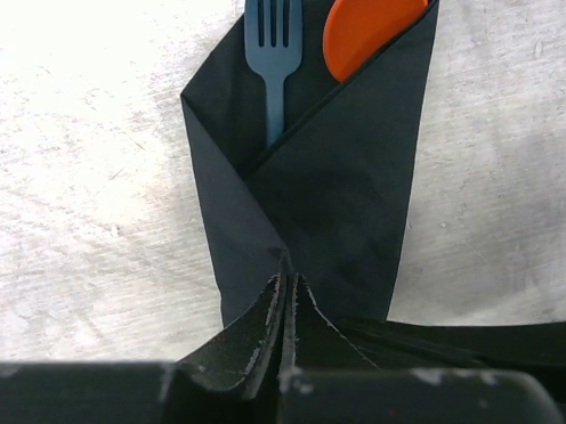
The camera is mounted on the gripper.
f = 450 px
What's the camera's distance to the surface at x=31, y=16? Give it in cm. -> approx. 17.3 centimetres
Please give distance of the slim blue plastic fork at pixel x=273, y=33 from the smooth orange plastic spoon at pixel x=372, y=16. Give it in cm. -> approx. 3.9 centimetres
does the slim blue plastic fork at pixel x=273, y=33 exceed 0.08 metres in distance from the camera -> yes
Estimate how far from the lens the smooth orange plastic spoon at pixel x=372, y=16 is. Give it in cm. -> approx. 16.6 centimetres
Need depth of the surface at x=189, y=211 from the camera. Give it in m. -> approx. 0.206 metres
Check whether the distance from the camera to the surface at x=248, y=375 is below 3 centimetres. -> no
